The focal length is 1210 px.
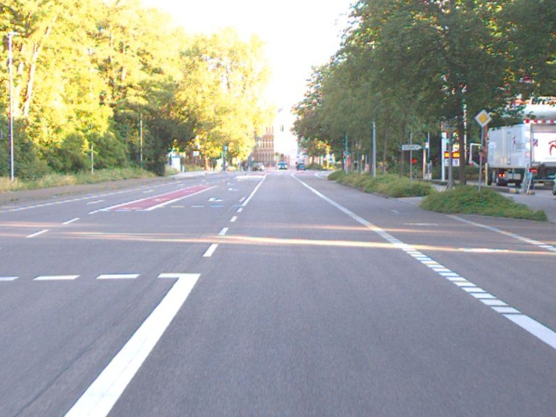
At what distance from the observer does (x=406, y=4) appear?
3917 cm

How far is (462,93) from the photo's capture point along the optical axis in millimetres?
39259

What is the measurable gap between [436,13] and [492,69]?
3325 millimetres

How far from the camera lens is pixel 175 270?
17249 mm

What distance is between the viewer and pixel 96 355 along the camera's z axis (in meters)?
9.60

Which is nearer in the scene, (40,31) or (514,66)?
(514,66)

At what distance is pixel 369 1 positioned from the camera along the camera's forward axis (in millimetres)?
39866

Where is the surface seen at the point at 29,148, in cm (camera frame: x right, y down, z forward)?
(-1520, -350, 7409)

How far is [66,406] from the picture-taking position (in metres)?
7.62

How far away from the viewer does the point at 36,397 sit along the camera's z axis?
790 cm

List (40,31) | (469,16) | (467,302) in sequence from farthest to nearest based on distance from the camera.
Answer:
(40,31)
(469,16)
(467,302)

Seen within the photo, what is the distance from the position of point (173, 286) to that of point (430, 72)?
25239mm

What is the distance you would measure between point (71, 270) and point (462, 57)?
76.1ft

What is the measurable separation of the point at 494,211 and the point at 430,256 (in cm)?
1633

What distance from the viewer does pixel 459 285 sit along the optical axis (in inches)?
606

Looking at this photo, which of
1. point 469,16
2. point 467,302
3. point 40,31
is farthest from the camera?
point 40,31

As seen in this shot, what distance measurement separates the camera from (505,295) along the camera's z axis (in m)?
14.4

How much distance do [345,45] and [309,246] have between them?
20.7 metres

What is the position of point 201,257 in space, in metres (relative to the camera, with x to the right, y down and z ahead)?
(-1.22, 0.75, 19.52)

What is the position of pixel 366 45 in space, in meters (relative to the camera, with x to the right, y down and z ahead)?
(3.08, -5.40, 41.84)

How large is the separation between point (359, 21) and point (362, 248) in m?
20.7

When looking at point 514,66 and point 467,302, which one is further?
point 514,66
